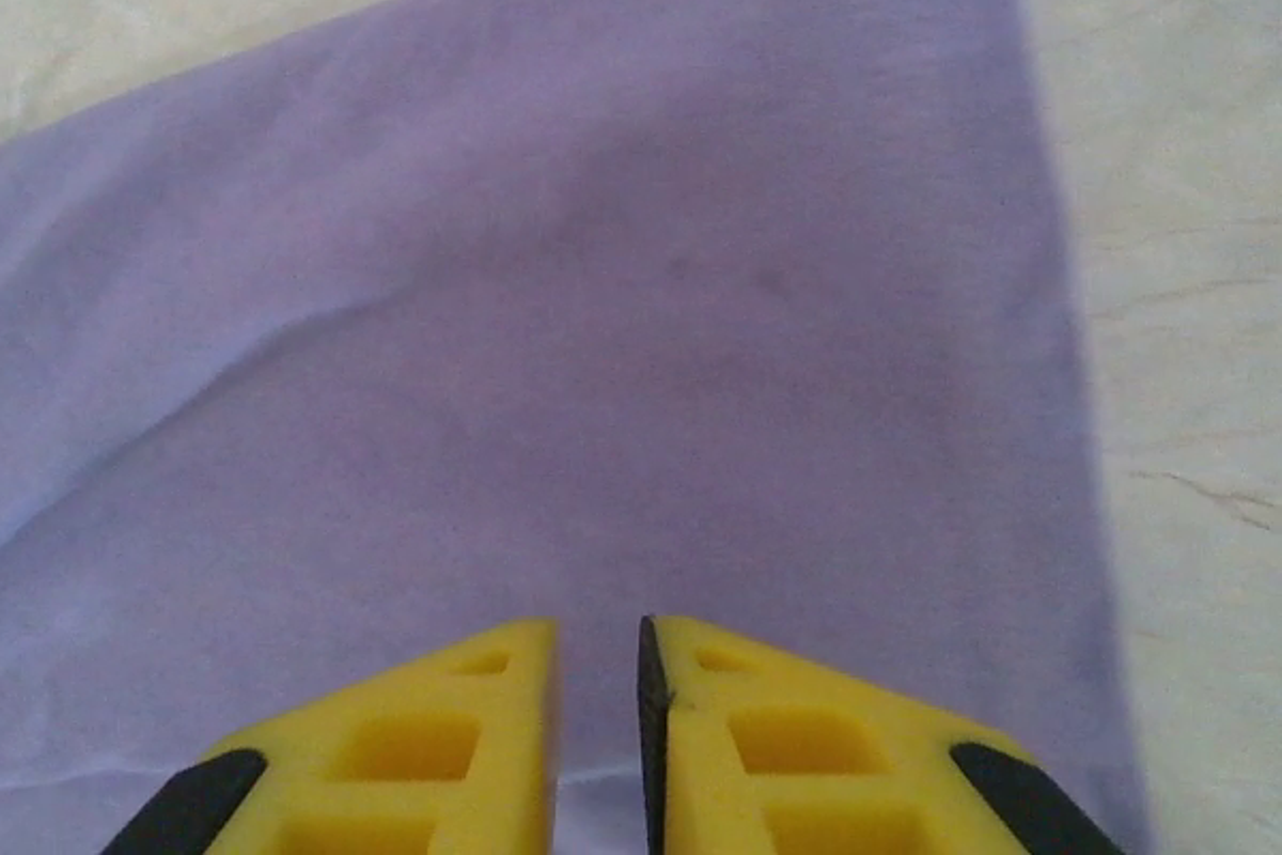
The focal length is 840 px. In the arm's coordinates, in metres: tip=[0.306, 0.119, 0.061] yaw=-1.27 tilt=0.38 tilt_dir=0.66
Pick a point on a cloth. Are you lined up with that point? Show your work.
Cloth: at (605, 278)
Where the gripper would land: (642, 521)
Error right in the image: about -0.005 m
Error up in the image: about 0.041 m
Image right, in the arm's axes = (cos(yaw), sin(yaw)) = (cos(-1.27), sin(-1.27)) = (0.296, -0.955)
Image up, in the arm's axes = (-sin(yaw), cos(yaw)) = (0.955, 0.296)
Move = error right * image right + error up * image up = -0.005 * (0.296, -0.955) + 0.041 * (0.955, 0.296) = (0.038, 0.017) m
Goal = tip + move = (0.306, 0.119) + (0.038, 0.017) = (0.344, 0.136) m
Distance to move = sqrt(0.038^2 + 0.017^2) = 0.042 m
Lined up (within 0.02 m)? 0.042 >= 0.02, so no
